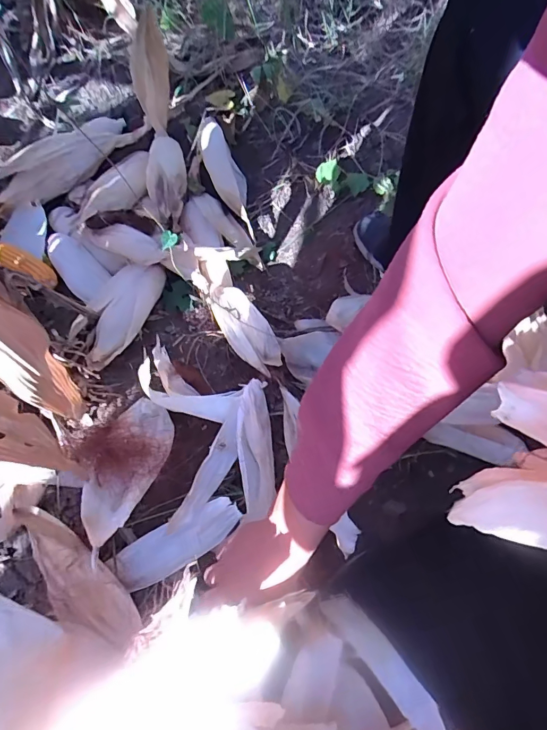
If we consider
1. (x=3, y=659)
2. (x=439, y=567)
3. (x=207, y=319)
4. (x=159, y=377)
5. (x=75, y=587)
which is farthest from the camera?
(x=207, y=319)

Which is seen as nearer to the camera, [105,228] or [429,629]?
[429,629]

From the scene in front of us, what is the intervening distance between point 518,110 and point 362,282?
52.2cm

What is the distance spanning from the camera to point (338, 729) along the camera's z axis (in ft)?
1.36

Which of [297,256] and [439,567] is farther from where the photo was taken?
[297,256]

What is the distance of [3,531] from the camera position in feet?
1.65

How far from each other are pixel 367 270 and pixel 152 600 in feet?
1.95

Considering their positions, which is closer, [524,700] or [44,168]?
[524,700]

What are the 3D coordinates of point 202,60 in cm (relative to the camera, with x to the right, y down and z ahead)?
(-15.1, -64.1, 88.6)

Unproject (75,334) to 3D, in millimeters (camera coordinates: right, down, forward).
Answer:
(-318, -48, 675)

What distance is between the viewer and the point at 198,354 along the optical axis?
2.224 feet

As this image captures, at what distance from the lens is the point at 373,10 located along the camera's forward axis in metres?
0.99

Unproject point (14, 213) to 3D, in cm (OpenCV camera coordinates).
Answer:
(-50.2, -29.4, 81.5)

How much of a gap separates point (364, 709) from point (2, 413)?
17.86 inches

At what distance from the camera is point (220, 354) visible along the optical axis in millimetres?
687

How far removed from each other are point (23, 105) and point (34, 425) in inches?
32.65

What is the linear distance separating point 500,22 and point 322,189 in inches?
16.47

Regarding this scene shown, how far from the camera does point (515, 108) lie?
0.22m

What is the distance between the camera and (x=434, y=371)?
0.29 m

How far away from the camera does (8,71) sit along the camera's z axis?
2.853ft

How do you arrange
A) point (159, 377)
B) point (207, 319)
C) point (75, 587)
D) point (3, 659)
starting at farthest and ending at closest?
point (207, 319) → point (159, 377) → point (75, 587) → point (3, 659)

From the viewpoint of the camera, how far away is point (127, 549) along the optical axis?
1.650 feet

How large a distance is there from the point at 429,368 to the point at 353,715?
375 millimetres
